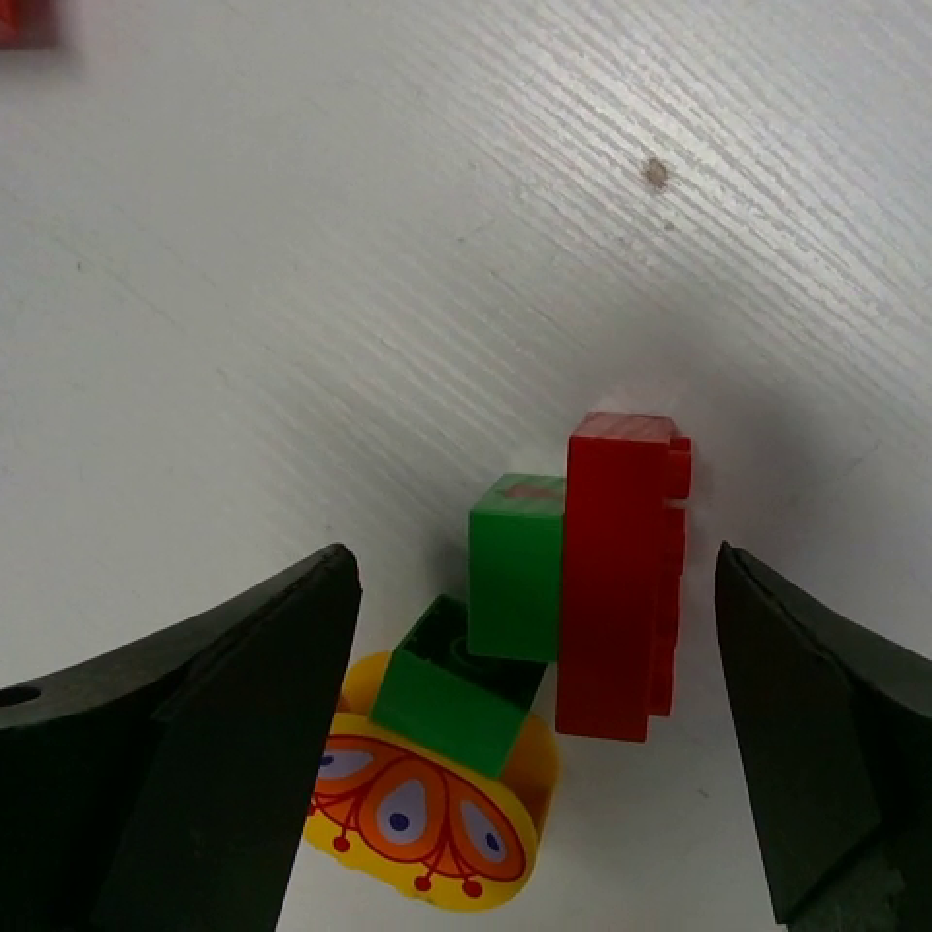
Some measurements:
**Straight-line distance, gripper fingertips to the green brick at (x=461, y=703)?**
Estimated at 0.038 metres.

